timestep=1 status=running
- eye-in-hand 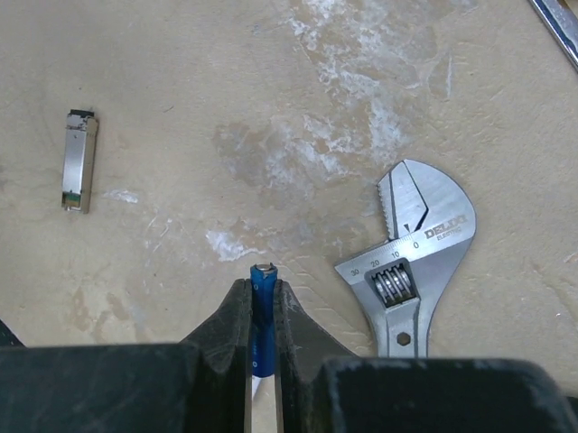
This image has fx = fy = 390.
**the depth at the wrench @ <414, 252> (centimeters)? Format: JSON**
{"result_cm": 18.1}

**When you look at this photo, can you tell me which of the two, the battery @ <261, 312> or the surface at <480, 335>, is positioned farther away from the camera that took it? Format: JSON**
{"result": "surface at <480, 335>"}

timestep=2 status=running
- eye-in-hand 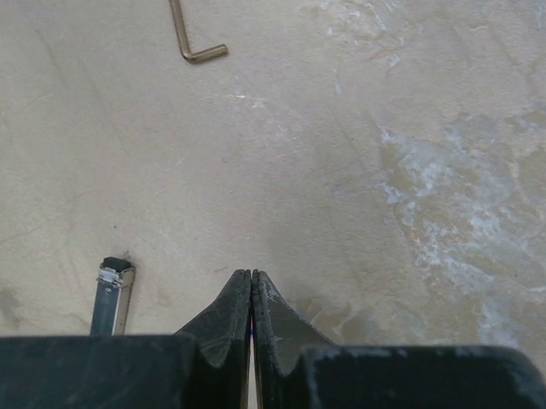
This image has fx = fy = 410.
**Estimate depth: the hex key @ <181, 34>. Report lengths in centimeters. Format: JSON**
{"result_cm": 19.2}

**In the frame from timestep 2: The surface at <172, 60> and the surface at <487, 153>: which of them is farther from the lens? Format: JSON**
{"result": "surface at <172, 60>"}

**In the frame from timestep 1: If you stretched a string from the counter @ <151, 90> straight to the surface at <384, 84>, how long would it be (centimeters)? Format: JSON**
{"result_cm": 12.7}

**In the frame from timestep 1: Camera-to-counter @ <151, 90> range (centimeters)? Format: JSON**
{"result_cm": 21.8}

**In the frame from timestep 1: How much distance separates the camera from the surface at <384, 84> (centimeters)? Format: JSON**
{"result_cm": 19.7}

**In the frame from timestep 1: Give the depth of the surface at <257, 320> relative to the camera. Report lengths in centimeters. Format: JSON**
{"result_cm": 10.4}

